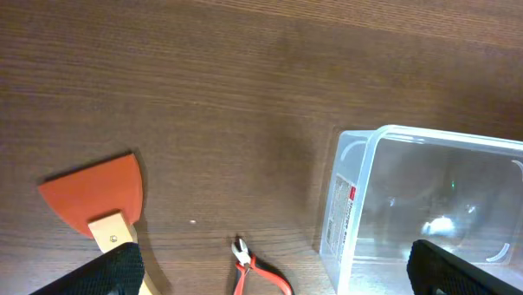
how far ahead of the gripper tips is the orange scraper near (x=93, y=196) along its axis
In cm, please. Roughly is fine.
17
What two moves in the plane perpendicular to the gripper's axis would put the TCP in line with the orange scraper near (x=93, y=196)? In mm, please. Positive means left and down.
[192, 93]
